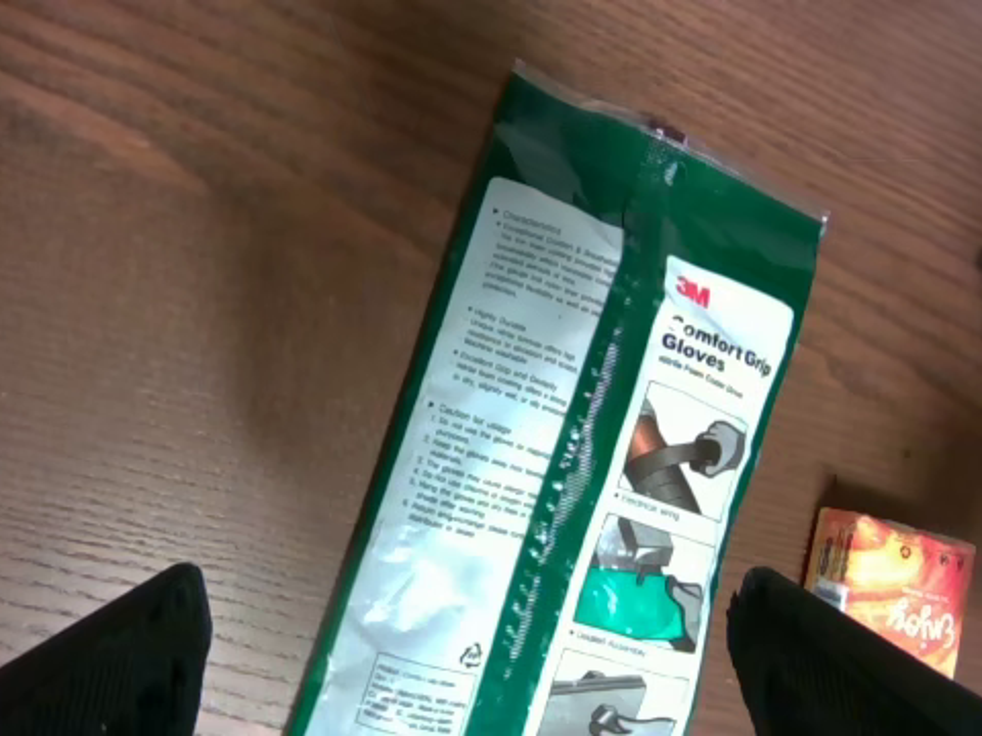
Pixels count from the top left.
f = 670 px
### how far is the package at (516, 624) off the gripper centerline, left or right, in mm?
17 millimetres to the right, approximately.

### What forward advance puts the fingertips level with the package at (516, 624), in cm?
8.7 centimetres or so.

